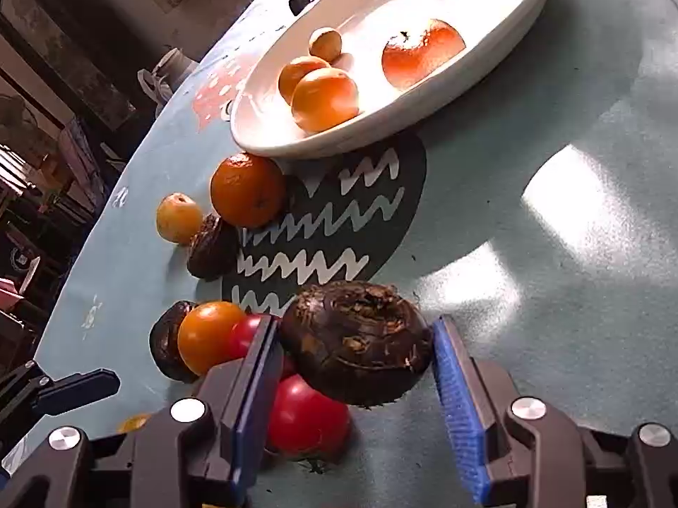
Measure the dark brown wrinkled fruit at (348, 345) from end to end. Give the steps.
Actual size ≈ 3.7 cm
Endpoints: (312, 387), (397, 291)
Size in pixels = √((397 − 312)² + (387 − 291)²) = 128 px
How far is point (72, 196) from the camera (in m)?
2.675
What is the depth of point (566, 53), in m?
0.183
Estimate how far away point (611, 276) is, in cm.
11.6
